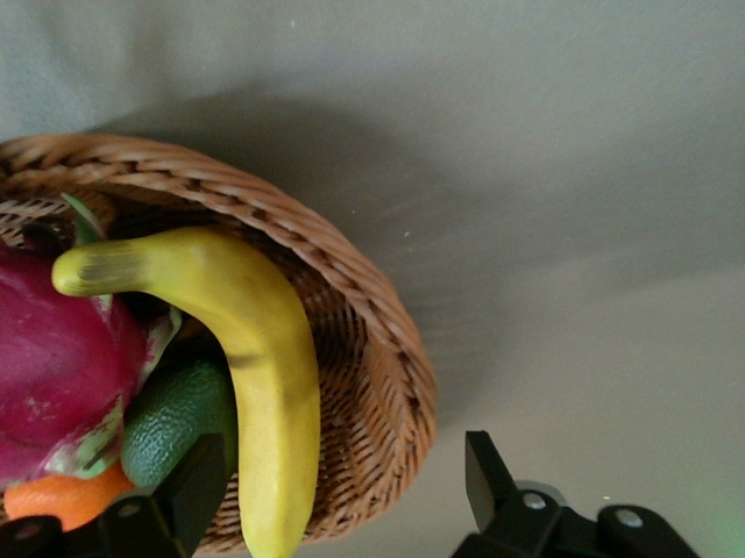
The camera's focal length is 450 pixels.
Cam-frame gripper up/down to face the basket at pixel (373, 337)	up
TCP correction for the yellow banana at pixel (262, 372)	left 3.9cm, then up 1.4cm
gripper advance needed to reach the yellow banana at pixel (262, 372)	3.9cm
